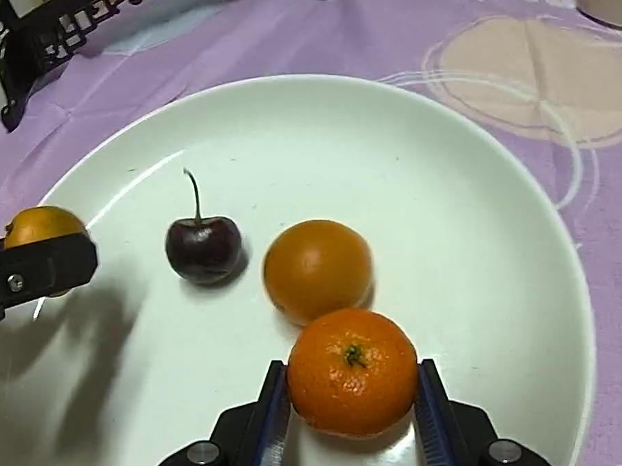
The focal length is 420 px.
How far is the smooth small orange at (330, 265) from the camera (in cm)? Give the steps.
True size ~ 3.8 cm
Endpoints: (263, 287), (371, 252)
Size in pixels = sqrt((371 - 263)**2 + (287 - 252)**2) = 114 px
Depth = focal length * true size / size in pixels = 420 * 3.8 / 114 = 14.0 cm
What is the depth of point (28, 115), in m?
0.34
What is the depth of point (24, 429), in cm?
13.5
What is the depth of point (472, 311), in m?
0.15
